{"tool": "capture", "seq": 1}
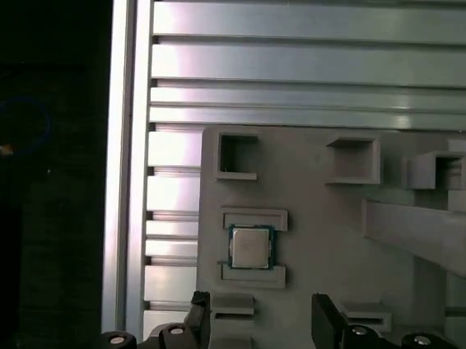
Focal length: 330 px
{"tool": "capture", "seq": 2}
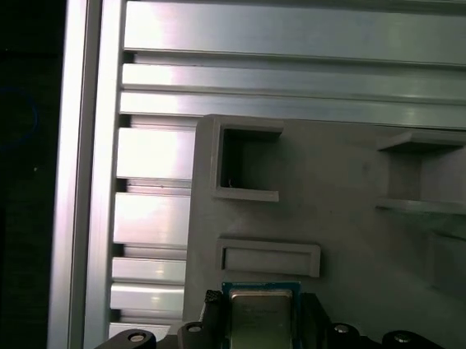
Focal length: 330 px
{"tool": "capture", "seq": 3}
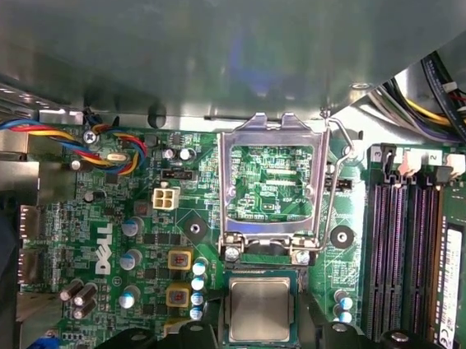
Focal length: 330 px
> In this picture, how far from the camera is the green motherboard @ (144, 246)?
Somewhere near 17 centimeters.
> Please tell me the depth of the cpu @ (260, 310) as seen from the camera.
Close to 16 centimeters.
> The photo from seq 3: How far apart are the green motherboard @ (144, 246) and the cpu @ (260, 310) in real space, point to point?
I'd say 7 centimeters.
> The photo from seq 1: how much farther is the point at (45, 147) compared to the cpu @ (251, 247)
89 centimeters.
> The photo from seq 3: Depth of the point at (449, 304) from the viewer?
The depth is 14 centimeters.
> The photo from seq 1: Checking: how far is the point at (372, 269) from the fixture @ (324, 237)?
5 centimeters
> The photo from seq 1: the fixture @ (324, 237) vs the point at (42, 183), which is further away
That's the point at (42, 183).
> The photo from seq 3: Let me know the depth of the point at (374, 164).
Its depth is about 16 centimeters.
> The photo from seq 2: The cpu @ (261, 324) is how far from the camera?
15 centimeters or so.
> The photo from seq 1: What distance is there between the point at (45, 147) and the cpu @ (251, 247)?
About 113 centimeters apart.
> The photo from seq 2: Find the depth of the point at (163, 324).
I'd estimate 20 centimeters.
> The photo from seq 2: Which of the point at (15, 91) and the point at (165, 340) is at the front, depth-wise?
It's the point at (165, 340).
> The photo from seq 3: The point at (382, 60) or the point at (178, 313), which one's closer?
The point at (382, 60) is closer to the camera.
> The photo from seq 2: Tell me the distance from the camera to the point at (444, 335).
19 centimeters or so.
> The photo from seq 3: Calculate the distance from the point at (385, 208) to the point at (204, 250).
9 centimeters
